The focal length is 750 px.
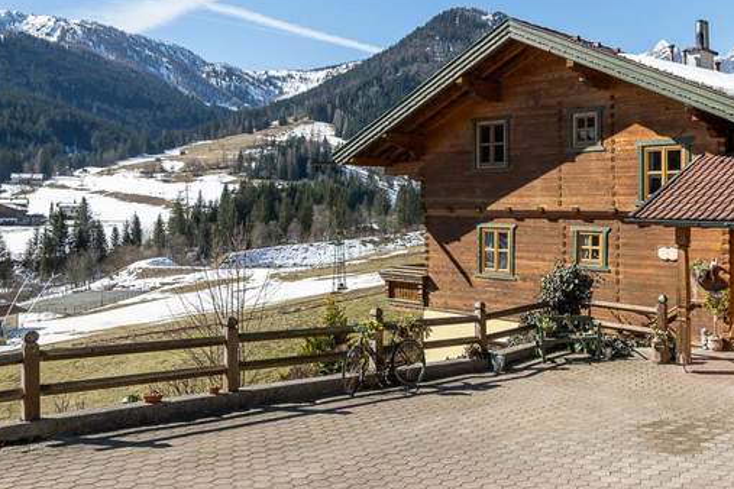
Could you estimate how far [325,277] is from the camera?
7181 centimetres

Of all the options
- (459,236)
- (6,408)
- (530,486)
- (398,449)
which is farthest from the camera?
(6,408)

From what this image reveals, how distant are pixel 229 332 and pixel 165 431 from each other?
1.66m

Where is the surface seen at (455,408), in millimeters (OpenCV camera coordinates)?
(1567, 2718, 12955)

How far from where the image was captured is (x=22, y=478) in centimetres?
1043

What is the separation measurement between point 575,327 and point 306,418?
7.72 m

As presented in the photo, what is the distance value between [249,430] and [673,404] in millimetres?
6873

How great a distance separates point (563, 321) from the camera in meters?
17.6

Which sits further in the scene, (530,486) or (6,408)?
(6,408)

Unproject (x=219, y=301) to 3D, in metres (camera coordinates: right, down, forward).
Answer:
(-3.92, 1.48, 22.62)

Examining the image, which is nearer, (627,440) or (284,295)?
(627,440)

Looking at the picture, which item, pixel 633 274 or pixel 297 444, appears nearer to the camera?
pixel 297 444

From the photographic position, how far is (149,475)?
10303 mm

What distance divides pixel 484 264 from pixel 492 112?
4.55m

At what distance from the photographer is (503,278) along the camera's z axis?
2180 cm

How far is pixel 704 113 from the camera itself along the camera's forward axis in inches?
637

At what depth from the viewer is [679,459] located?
32.1ft

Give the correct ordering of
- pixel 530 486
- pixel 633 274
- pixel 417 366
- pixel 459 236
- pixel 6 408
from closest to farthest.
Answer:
pixel 530 486
pixel 417 366
pixel 633 274
pixel 459 236
pixel 6 408

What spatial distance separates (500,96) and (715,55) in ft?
30.3

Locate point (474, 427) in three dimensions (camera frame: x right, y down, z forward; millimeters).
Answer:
(1715, 2768, 11797)

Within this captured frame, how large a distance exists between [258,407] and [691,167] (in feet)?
32.6

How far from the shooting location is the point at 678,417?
1170 cm

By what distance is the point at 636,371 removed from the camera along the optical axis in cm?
1508
